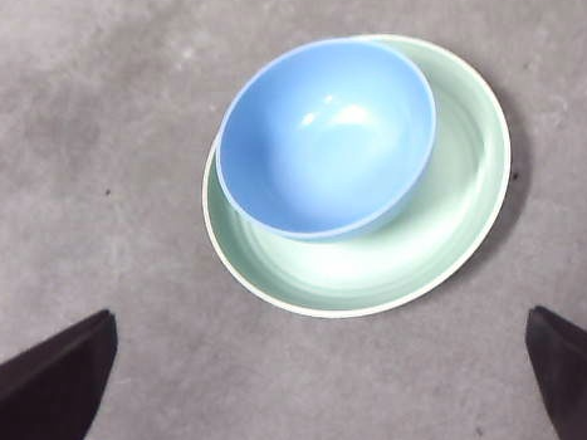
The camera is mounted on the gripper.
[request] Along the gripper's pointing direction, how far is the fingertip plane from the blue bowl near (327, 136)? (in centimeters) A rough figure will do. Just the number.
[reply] 28
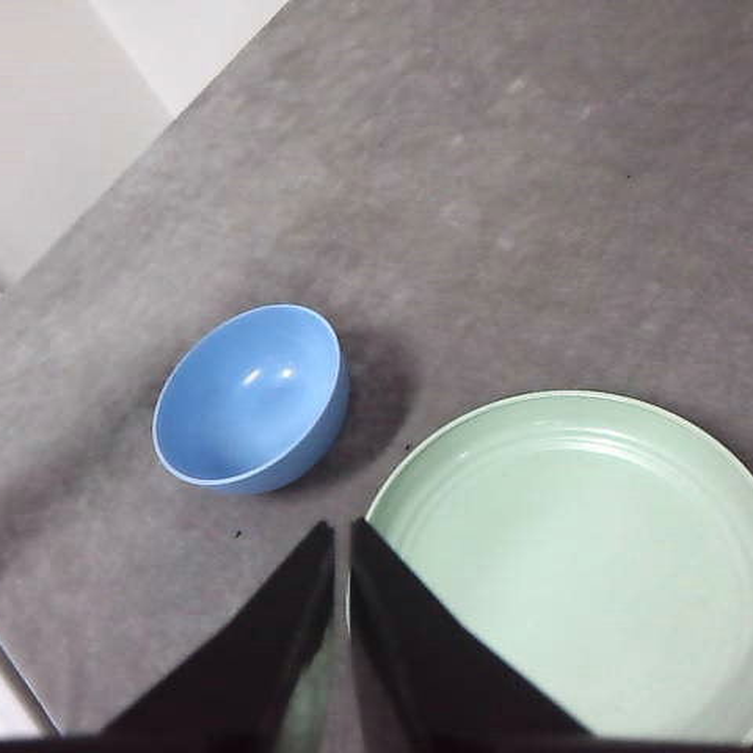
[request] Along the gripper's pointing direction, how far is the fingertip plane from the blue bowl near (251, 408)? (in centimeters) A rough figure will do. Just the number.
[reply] 35
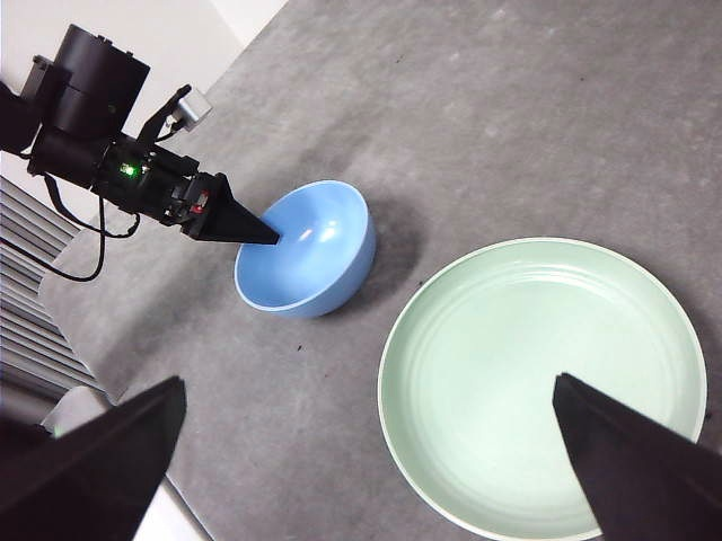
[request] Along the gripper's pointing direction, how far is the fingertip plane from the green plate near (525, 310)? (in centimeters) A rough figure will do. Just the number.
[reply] 22
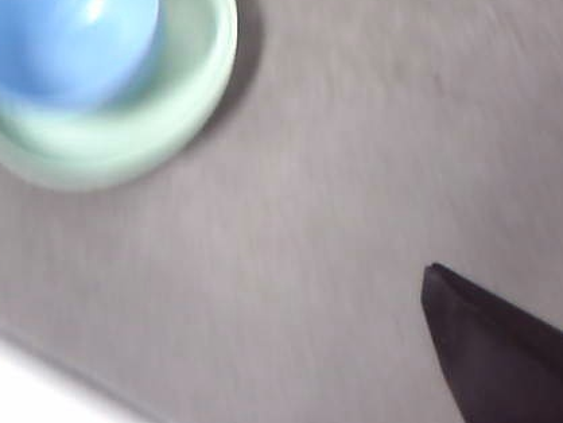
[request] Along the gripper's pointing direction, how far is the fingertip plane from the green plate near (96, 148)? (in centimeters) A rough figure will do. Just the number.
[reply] 28
